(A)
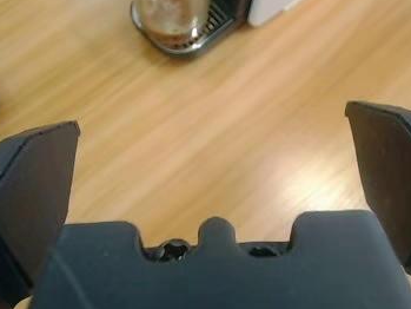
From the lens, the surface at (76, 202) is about 30 cm away.
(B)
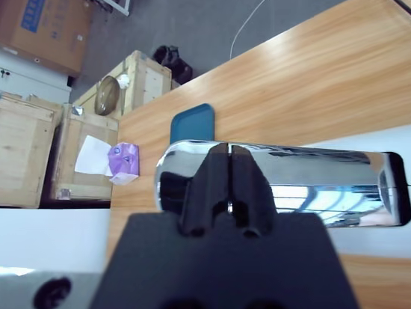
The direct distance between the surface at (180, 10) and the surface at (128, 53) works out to 97 cm.
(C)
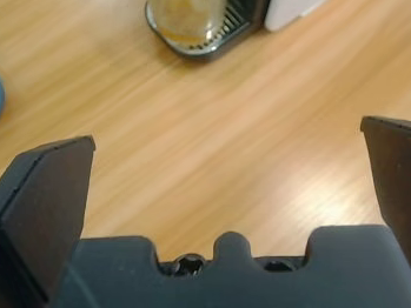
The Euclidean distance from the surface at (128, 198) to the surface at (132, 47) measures 15 cm.
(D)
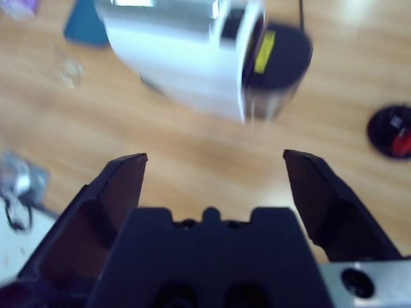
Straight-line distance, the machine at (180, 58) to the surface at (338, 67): 33 cm.
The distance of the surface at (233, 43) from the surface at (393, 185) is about 39 cm.
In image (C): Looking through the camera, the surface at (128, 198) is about 30 cm away.
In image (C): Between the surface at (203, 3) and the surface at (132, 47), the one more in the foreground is the surface at (203, 3).
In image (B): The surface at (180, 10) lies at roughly 223 cm from the camera.
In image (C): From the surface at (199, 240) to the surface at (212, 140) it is 9 cm.
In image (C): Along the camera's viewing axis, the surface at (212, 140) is 31 cm out.
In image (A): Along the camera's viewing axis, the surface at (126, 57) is 34 cm out.
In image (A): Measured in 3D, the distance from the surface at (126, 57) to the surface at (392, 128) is 29 cm.
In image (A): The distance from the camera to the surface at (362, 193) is 31 cm.
